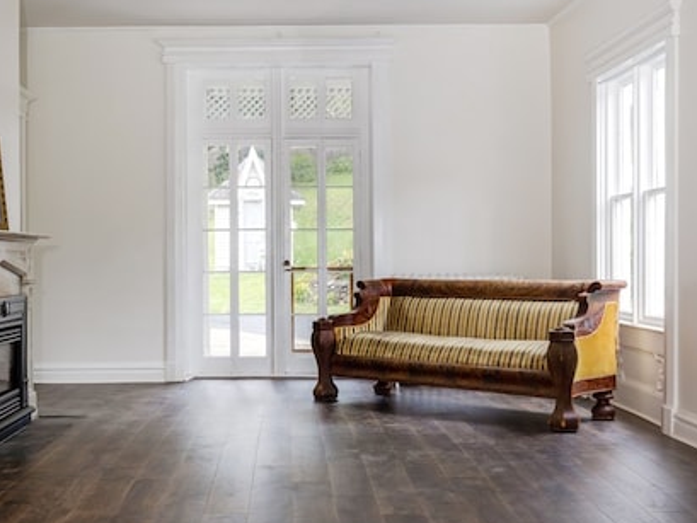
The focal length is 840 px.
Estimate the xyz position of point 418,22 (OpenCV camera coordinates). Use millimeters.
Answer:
(588, -2032, 7264)

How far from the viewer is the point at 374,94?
23.8 ft

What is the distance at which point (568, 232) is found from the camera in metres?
7.00

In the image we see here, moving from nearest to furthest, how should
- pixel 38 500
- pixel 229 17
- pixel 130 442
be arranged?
pixel 38 500
pixel 130 442
pixel 229 17

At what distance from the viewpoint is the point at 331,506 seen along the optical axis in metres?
3.52

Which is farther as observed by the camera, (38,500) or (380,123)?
(380,123)

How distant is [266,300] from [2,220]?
8.88ft

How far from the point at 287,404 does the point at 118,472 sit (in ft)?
6.83

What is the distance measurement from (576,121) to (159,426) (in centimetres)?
397

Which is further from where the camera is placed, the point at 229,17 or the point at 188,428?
the point at 229,17

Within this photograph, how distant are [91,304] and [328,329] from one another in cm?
218

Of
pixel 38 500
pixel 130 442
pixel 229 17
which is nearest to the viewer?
pixel 38 500

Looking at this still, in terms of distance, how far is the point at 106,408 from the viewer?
228 inches

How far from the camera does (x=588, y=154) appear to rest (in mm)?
6534

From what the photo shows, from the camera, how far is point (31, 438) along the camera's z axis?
4785 mm

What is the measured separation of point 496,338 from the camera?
20.7ft

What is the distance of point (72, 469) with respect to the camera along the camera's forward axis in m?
4.08

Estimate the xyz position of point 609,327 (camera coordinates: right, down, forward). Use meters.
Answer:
(1.66, 0.42, 5.59)

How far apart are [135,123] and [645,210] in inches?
160

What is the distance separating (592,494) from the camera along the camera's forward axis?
12.4 feet

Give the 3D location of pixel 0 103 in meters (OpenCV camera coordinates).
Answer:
(-2.19, -1.00, 5.16)

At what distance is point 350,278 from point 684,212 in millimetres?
3042

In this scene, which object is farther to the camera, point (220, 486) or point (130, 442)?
point (130, 442)
